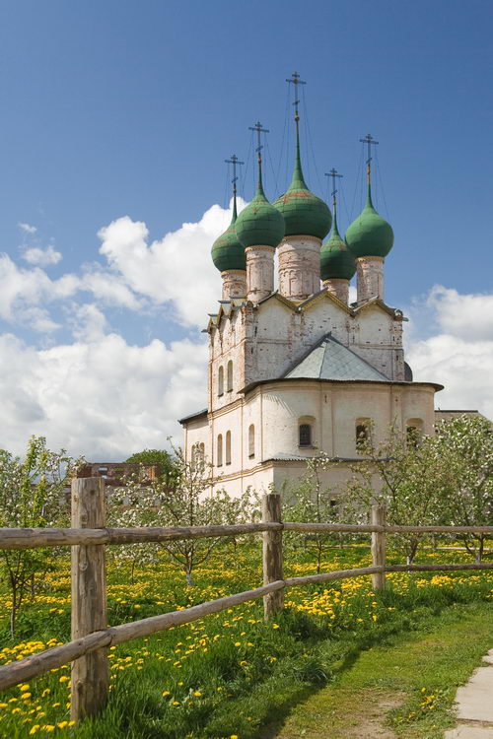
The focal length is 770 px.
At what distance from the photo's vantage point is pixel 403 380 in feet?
126

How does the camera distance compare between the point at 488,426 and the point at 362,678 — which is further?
the point at 488,426

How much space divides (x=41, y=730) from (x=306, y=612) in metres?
4.40

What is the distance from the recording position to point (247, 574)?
17188 mm

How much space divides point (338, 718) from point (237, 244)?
41.0m

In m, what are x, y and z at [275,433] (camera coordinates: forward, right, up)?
(34.53, 1.31, -2.86)

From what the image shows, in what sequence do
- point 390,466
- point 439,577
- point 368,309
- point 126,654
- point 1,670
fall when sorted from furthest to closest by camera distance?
1. point 368,309
2. point 390,466
3. point 439,577
4. point 126,654
5. point 1,670

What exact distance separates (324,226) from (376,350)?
24.2 ft

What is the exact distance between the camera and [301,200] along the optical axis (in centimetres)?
4138

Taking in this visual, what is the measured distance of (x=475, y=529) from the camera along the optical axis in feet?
41.5

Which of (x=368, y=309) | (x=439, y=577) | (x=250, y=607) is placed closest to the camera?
(x=250, y=607)

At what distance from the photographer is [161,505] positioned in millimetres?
16297

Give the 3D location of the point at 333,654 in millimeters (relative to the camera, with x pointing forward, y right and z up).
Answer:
(7316, 831, -2720)

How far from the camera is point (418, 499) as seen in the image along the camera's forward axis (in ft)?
55.6

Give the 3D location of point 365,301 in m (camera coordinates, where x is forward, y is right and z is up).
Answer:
(42.62, 6.60, 3.80)

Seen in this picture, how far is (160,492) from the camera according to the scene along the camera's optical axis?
16.5m

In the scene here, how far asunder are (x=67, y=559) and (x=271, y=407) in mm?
15048

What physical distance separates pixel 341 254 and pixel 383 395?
1325 cm

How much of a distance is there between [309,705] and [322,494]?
16.4m

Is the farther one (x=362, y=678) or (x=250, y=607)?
(x=250, y=607)

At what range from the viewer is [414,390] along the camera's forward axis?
117 feet

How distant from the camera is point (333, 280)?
45.7 meters

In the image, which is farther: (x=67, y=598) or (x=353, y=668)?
(x=67, y=598)
